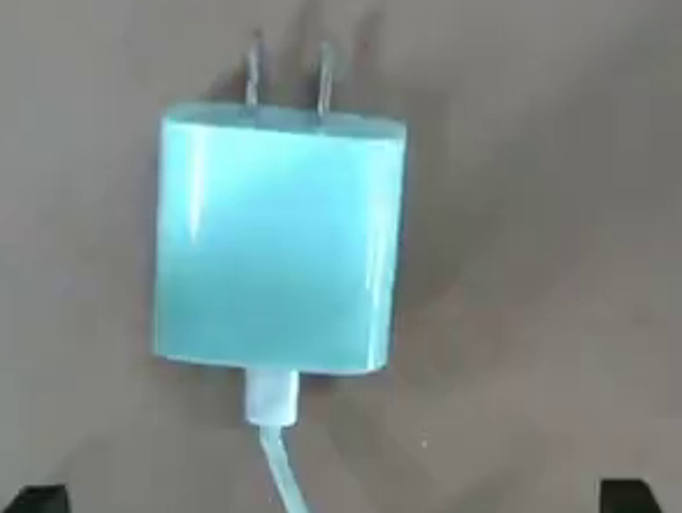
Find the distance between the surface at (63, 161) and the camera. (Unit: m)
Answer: Roughly 0.181 m.
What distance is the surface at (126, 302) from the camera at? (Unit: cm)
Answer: Close to 18.9 cm.
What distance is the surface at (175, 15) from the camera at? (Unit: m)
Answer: That's 0.172 m.
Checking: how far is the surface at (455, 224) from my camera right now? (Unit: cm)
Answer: Roughly 18.1 cm from the viewpoint.
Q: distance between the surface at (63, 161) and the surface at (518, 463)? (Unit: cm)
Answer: roughly 11.4 cm
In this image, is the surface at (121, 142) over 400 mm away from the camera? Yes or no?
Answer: No.
